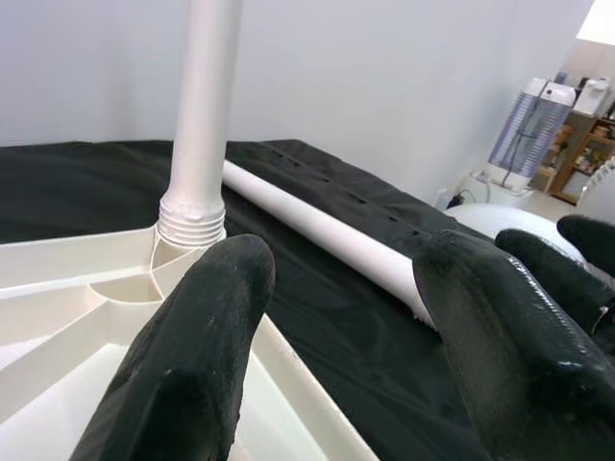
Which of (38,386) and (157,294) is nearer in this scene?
(38,386)

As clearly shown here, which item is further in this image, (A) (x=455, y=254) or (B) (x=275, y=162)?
(B) (x=275, y=162)

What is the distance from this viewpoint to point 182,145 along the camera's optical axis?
0.888 feet

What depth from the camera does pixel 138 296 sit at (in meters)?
0.265

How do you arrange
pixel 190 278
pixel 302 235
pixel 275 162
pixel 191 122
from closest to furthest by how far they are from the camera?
pixel 190 278 → pixel 191 122 → pixel 302 235 → pixel 275 162

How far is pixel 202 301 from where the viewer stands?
6.6 centimetres

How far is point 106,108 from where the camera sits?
43.4cm

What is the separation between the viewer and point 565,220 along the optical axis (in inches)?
9.60

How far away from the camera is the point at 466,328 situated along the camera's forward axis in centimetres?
7.4

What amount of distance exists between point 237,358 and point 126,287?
0.222m

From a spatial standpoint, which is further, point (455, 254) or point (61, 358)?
point (61, 358)

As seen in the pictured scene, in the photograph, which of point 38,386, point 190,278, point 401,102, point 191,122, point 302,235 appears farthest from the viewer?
point 401,102

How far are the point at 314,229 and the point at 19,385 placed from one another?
254 millimetres

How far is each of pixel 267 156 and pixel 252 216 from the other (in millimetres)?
222

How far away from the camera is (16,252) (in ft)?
0.786

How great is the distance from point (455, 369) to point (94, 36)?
0.468m

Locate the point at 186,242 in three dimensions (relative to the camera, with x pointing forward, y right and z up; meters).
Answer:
(0.283, -0.091, -0.009)

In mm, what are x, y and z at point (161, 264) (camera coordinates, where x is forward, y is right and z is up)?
(302, -117, -27)

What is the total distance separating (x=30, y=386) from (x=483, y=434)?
0.695 feet

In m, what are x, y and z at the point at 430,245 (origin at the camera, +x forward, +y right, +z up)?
(0.093, 0.028, -0.004)

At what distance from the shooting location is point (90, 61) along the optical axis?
405 mm

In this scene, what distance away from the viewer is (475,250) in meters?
0.078
